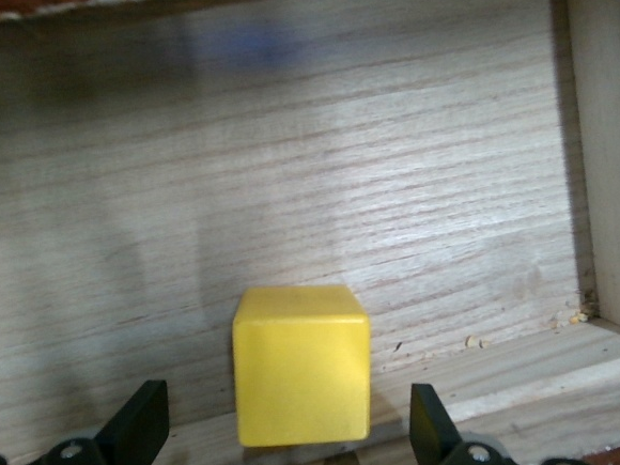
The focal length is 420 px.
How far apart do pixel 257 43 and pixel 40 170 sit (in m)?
0.105

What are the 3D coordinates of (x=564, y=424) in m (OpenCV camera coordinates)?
(0.096, 0.073, 0.150)

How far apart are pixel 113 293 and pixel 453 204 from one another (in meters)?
0.159

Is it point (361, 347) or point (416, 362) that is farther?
point (416, 362)

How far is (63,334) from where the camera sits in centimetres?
18.2

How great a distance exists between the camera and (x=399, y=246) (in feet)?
0.628

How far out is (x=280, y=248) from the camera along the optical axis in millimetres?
187

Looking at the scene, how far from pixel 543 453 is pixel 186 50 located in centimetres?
20.7

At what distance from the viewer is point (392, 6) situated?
18.0 centimetres

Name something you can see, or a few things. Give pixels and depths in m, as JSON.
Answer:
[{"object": "cube", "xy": [301, 366], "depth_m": 0.144}]

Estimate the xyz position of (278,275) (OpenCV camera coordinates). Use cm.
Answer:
(-1.4, 1.9, 18.8)

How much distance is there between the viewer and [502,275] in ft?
0.647

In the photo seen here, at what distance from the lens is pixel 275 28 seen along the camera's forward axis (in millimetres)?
177

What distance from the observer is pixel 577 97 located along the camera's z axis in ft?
0.626

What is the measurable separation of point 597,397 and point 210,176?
0.600ft

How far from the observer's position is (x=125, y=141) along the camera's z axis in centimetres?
17.7

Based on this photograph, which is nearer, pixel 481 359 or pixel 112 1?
pixel 112 1

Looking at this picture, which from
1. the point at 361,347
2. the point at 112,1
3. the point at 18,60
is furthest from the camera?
the point at 18,60
